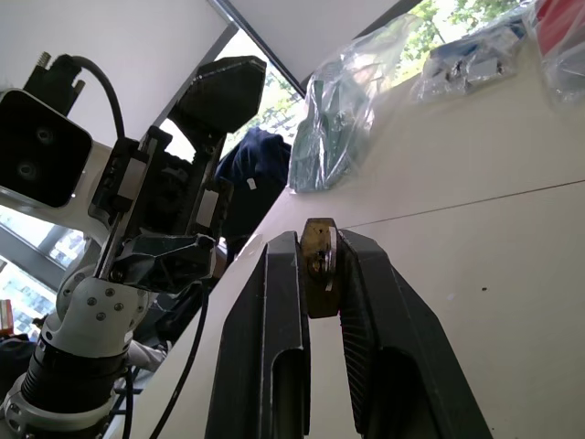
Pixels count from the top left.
- I'd like the distance from the camera to point (31,365). Don't use digits.
- two hundred twenty-three millimetres
- I'd like the distance from the camera to point (129,368). Don't use digits.
- two hundred seventy-three millimetres
- I'd like the distance from the camera to point (502,49). Don't use digits.
- four hundred thirty-two millimetres
